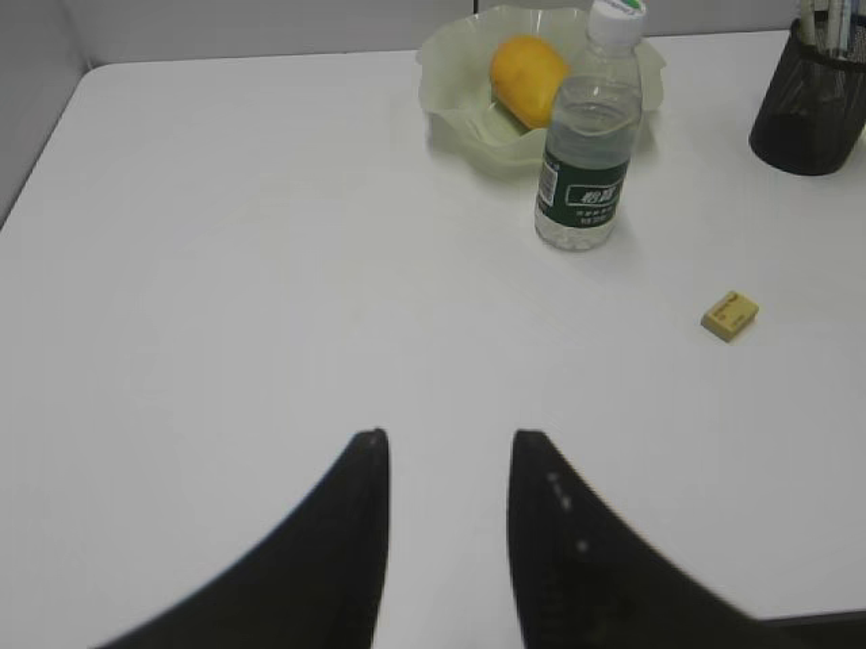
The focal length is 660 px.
Prompt: Would pushing the yellow eraser toward the bottle at column 600, row 100 send it rightward in this image?
A: yes
B: no
Response: B

Prompt: Which way, left or right, should the yellow eraser be pushed, as seen from the camera, to bring it to the middle of the picture?
A: right
B: left
Response: B

Prompt: If someone looks at this photo as it is, which side, left or right, should they search for the bottle at column 600, row 100?
A: right
B: left
Response: A

